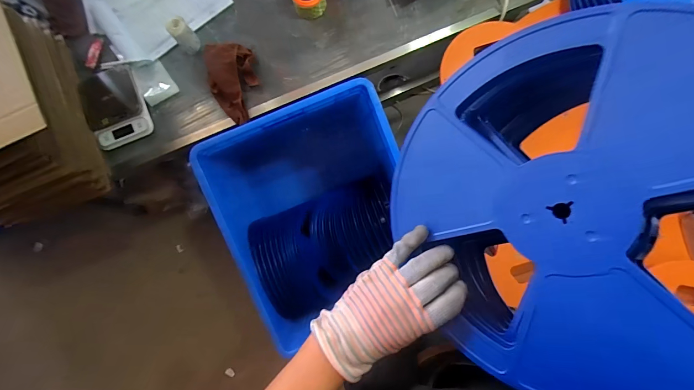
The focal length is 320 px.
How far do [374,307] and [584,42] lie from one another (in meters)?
0.292

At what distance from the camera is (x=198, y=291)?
1.236m

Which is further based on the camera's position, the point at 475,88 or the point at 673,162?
the point at 475,88

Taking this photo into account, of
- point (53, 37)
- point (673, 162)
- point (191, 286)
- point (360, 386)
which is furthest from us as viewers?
point (191, 286)

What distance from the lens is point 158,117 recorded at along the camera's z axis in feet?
2.802

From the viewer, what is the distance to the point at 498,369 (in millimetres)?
295

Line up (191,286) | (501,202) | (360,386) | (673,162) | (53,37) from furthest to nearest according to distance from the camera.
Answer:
1. (191,286)
2. (53,37)
3. (360,386)
4. (501,202)
5. (673,162)

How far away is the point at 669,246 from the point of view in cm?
75.3

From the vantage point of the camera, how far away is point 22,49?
27.83 inches

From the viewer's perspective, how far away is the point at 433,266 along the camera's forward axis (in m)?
0.324

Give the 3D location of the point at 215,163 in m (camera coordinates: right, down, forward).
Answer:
(-0.337, -0.082, 0.819)

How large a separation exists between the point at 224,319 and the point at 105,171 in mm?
715

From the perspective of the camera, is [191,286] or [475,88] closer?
[475,88]

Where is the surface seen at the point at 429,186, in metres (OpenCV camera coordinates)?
(0.089, -0.009, 0.343)

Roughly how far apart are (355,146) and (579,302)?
1011mm

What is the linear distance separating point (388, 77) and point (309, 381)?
48.03 inches

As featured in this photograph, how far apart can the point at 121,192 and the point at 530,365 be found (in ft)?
3.861

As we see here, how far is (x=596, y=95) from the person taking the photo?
0.254 meters

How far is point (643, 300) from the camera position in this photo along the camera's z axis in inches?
9.20

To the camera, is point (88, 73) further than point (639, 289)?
Yes

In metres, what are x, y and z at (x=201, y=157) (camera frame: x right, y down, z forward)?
(-0.354, -0.092, 0.777)

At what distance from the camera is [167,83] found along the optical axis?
83.5cm

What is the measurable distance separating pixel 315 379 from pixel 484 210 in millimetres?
234
